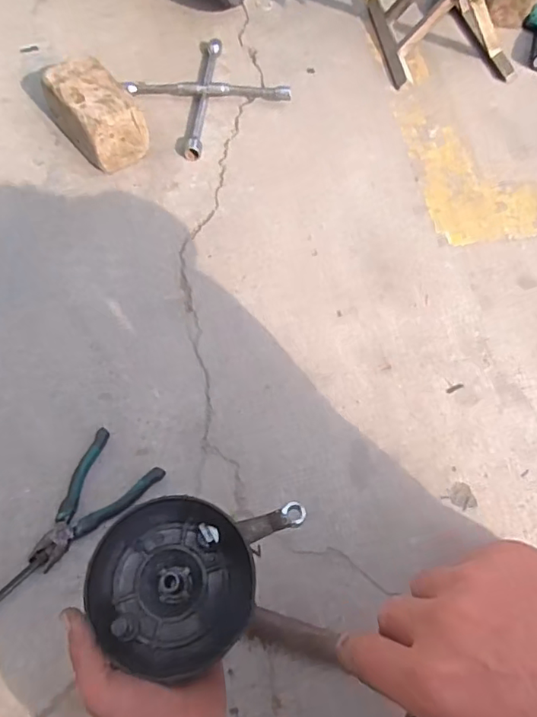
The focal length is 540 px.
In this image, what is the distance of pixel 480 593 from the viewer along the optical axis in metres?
0.218

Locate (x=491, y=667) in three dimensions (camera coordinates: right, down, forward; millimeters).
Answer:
(82, 114, 200)

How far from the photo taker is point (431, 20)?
1117 millimetres

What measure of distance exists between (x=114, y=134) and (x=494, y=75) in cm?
79.4

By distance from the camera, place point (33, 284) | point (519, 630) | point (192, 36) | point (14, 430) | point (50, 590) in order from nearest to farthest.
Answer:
point (519, 630) < point (50, 590) < point (14, 430) < point (33, 284) < point (192, 36)

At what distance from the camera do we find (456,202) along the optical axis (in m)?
0.985

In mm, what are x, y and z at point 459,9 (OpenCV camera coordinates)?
(426, -776, 1204)

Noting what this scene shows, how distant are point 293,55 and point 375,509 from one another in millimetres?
961

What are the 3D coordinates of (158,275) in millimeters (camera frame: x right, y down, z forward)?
(-184, -140, 913)

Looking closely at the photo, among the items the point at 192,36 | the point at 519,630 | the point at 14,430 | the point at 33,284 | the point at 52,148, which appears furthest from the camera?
the point at 192,36

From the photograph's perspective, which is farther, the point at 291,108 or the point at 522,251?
the point at 291,108

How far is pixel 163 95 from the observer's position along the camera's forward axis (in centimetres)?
111.6

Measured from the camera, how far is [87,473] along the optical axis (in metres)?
0.756

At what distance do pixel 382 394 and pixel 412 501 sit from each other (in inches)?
6.30

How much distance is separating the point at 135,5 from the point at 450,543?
1.275 metres

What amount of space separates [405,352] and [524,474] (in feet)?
0.802

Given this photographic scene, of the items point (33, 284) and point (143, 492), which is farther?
point (33, 284)

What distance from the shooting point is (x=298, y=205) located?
3.202ft

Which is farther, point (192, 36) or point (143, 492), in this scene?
point (192, 36)

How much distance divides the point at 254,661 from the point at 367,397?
0.382 metres

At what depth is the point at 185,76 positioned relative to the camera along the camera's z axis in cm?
112.7

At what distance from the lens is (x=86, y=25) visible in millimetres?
1202

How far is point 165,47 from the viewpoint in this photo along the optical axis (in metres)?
1.153
